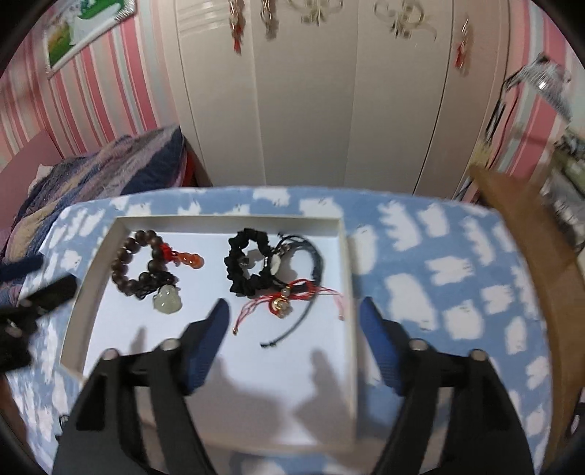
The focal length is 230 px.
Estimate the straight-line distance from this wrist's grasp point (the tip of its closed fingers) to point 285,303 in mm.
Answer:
97

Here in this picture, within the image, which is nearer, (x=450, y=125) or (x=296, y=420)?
(x=296, y=420)

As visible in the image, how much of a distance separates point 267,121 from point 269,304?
904mm

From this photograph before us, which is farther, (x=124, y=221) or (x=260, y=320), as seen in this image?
(x=124, y=221)

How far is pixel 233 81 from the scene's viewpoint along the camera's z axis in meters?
0.744

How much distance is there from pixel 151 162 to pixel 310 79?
79.2 centimetres

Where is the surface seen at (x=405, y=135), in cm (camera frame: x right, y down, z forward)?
(52.0, -48.7, 87.0)

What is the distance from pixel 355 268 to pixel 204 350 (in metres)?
0.207

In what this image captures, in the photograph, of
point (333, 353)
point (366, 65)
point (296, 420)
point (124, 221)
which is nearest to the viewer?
point (296, 420)

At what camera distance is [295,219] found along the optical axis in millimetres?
266

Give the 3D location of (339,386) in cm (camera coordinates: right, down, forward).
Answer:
(4.3, 13.6, 17.4)

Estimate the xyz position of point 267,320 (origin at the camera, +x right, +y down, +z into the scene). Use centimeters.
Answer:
(-2.7, 8.1, 21.7)

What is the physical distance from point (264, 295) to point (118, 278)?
194 mm

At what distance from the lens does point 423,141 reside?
0.870 m

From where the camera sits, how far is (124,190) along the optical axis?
0.734m

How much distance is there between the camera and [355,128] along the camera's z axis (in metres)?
0.893

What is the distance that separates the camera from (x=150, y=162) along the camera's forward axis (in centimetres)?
84.4

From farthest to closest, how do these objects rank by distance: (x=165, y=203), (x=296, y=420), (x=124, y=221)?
(x=165, y=203) > (x=124, y=221) > (x=296, y=420)

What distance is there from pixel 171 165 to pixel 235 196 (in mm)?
781

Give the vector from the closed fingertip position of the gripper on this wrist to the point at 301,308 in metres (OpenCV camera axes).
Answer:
(0.007, 0.034, 0.096)

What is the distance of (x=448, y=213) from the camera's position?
12.03 inches

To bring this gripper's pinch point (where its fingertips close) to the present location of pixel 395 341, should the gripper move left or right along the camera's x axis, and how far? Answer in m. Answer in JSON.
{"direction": "right", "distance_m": 0.040}

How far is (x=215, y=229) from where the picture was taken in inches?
11.19

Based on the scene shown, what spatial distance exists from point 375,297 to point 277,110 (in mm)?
897

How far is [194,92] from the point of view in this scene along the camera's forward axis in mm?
770

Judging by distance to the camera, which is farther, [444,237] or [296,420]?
[444,237]

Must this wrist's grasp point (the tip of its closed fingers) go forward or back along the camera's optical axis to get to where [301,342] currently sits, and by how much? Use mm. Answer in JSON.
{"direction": "forward", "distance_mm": 74}
